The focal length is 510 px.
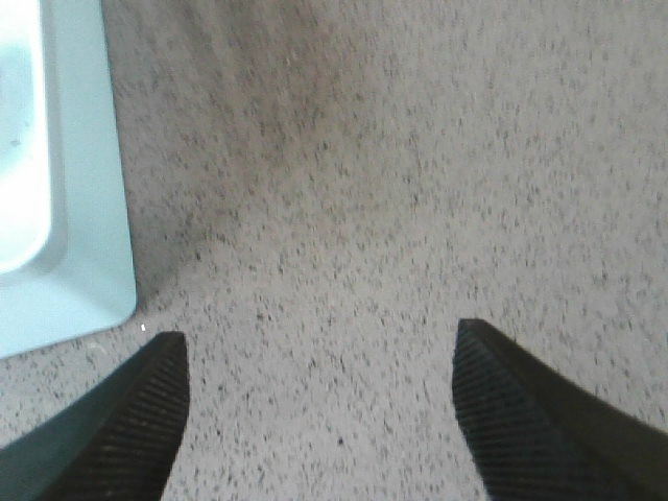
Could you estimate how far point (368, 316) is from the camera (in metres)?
0.271

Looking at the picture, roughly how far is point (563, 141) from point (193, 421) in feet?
0.847

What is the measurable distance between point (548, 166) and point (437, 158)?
0.208ft

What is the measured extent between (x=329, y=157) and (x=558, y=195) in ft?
0.442

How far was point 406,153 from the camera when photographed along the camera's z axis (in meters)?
0.311

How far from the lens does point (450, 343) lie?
26.2cm

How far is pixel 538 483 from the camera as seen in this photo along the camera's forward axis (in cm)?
7.9

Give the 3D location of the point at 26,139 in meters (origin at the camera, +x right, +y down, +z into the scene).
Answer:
(-0.198, -0.057, 0.332)

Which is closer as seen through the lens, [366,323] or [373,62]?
[366,323]

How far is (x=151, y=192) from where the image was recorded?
31.1 cm

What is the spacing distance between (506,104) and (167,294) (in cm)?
23.2

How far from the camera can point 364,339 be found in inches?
10.47

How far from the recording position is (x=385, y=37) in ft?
1.148

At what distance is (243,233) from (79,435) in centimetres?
22.5

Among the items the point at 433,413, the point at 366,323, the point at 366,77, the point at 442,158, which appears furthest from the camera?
the point at 366,77

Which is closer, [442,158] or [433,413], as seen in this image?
[433,413]

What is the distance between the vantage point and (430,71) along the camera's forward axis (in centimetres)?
33.5

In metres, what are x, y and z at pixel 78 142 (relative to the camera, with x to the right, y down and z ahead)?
(-0.117, -0.039, 0.236)

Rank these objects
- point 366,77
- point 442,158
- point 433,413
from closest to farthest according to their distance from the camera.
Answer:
point 433,413, point 442,158, point 366,77

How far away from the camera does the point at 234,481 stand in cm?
24.3

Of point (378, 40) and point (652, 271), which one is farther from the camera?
point (378, 40)

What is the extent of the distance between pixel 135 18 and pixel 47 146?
216mm

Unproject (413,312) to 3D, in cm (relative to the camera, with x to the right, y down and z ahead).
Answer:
(4.2, 4.5, 27.0)
